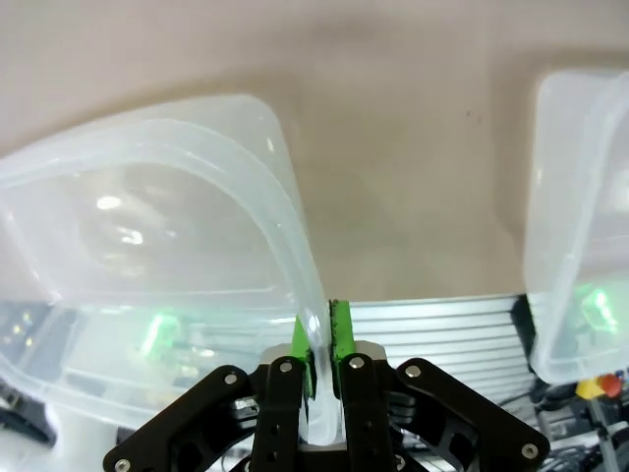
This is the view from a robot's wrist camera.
Range to the spot at column 462, row 171, in cm? -> 21.7 centimeters
Can you tell how far the spot at column 139, row 56 is from the camera, in cm? -> 18.7 centimeters
what depth is the spot at column 500, row 342 at
I need it in cm. -> 52.0 centimeters
Who is nearer to the camera, the spot at column 453, row 322 or the spot at column 186, row 39? -> The spot at column 186, row 39
how far away is the spot at column 462, row 128 from the camera in this shot
I need it in cm. -> 20.0 centimeters
At what distance from the camera does the spot at column 612, row 286 appear, in cm? -> 25.8 centimeters
